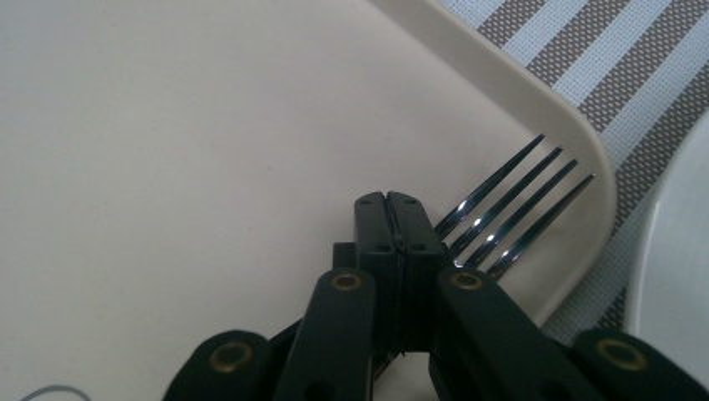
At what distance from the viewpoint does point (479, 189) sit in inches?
4.59

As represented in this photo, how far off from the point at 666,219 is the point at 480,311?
2.14 inches

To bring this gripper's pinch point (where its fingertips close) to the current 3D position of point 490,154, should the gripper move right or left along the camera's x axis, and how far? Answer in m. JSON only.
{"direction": "right", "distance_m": 0.037}

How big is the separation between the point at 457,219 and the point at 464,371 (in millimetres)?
60

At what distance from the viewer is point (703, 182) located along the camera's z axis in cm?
8.3

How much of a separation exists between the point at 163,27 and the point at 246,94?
45 mm

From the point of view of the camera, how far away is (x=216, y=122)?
12.7 cm

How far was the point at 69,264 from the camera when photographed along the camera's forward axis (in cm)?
11.6

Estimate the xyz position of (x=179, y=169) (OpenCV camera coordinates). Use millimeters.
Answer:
(-59, -10, 123)

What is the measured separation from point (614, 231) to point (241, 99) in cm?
13.2

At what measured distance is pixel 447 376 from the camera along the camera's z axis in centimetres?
6.8

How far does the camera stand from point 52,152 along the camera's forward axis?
12.6 centimetres

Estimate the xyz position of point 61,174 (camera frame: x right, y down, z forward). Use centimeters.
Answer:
(-10.1, -0.9, 12.4)

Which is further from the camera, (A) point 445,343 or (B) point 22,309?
(B) point 22,309

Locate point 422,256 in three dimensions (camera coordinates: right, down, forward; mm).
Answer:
(14, 11, 73)

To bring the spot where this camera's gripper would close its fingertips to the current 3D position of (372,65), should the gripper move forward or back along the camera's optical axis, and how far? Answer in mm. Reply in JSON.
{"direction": "forward", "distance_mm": 18}

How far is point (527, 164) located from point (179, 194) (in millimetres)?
116

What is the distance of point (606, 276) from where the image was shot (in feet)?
0.370

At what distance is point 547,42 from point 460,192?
0.069 metres

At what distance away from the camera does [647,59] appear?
13.1cm

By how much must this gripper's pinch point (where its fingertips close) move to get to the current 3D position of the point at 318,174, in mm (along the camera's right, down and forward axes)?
(-21, -15, 9)

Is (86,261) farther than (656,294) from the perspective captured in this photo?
Yes

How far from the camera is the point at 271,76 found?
0.131 m

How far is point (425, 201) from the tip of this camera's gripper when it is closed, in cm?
1.7

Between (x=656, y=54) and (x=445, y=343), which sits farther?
(x=656, y=54)
